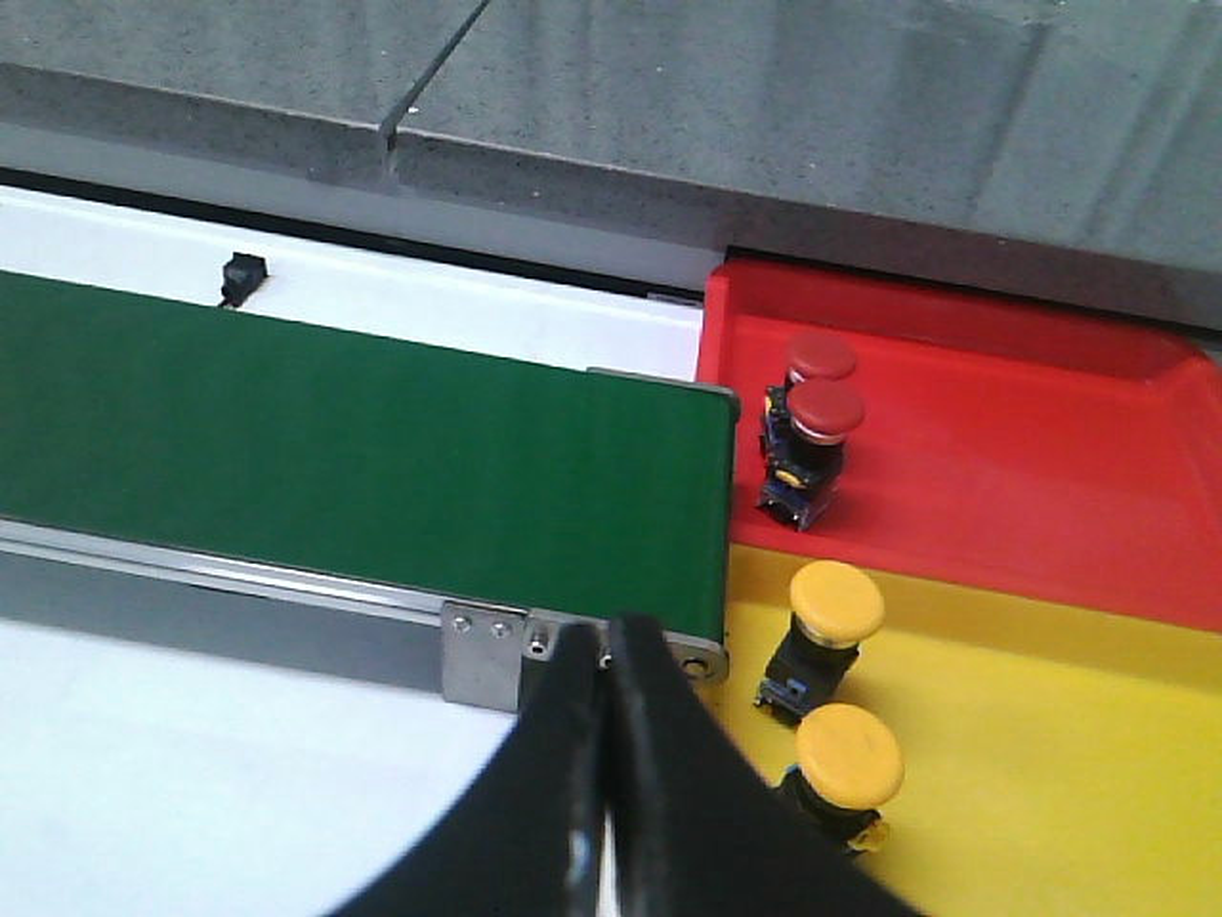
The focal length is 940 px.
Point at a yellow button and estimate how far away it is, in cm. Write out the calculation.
Location: (850, 759)
Opposite edges: (849, 705), (849, 809)
Apparent size = 809 − 705 = 104 px
True size ≈ 3.6 cm
Depth = focal length × true size ÷ apparent size = 940 × 3.6 ÷ 104 = 32.5 cm
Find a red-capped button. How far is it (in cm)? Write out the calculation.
Location: (821, 354)
Opposite edges: (787, 356), (854, 352)
Apparent size = √((854 − 787)² + (356 − 352)²) = 67 px
True size ≈ 3.6 cm
Depth = focal length × true size ÷ apparent size = 940 × 3.6 ÷ 67 = 50.5 cm
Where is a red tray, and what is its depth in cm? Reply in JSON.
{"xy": [1037, 447], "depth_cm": 57.2}
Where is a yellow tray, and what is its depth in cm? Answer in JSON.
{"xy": [1058, 726], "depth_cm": 43.1}
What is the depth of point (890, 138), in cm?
65.7
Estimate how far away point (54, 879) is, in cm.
34.1
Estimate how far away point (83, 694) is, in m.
0.397
